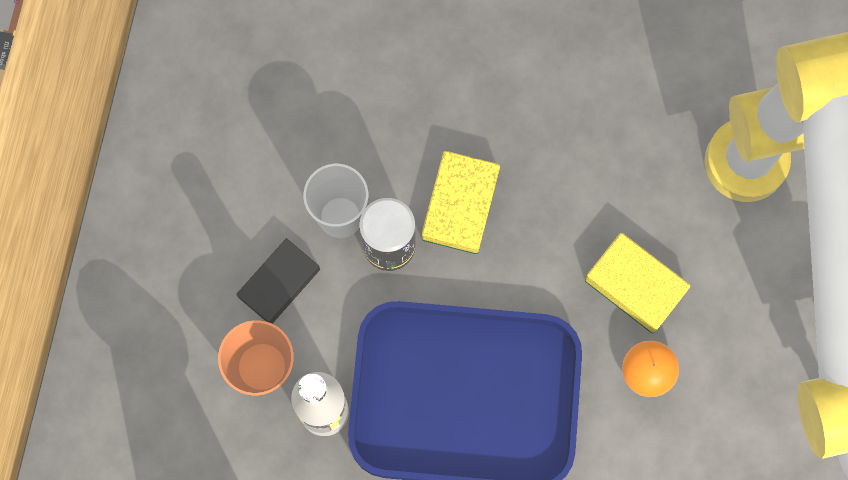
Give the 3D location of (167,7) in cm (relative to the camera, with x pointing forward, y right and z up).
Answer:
(211.5, -33.4, 30.3)

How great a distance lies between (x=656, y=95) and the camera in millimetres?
2089

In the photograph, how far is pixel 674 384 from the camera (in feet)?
6.47

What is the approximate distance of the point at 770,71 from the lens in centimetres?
209.6

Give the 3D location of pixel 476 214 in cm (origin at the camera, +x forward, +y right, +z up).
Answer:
(202.1, 6.5, 3.2)

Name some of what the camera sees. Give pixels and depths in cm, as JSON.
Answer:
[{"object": "cup", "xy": [255, 357], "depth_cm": 201.0}, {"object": "bottle", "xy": [320, 403], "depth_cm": 180.6}]

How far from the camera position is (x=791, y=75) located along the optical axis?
164.2 cm

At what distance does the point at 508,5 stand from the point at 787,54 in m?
0.55

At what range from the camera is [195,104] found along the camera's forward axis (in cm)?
208.6

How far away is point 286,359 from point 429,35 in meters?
0.46

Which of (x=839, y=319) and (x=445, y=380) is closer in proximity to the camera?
(x=839, y=319)

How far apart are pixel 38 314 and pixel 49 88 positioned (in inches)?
11.79

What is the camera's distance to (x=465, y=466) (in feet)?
6.50

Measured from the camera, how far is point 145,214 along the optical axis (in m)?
2.05

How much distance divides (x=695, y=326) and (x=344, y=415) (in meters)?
0.45

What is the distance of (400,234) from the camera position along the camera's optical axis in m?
1.92

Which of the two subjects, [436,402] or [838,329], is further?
[436,402]
